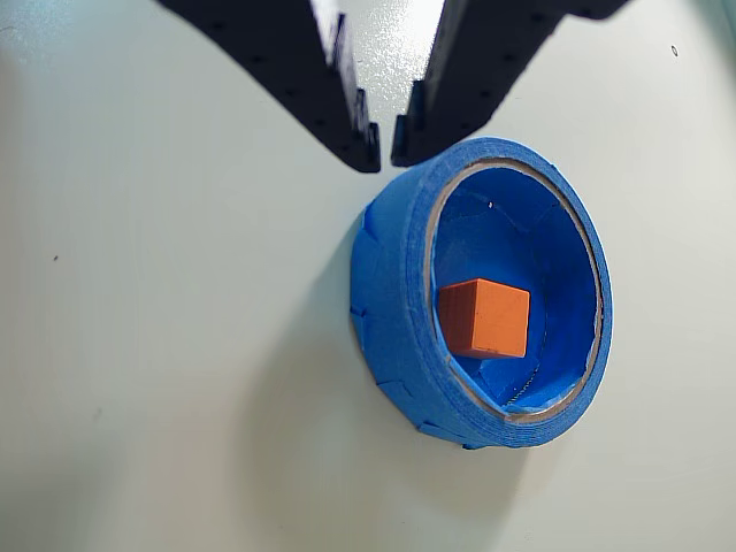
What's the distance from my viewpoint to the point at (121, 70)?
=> around 18.9 centimetres
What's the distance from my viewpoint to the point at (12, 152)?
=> around 17.4 centimetres
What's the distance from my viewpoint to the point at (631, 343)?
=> around 29.0 centimetres
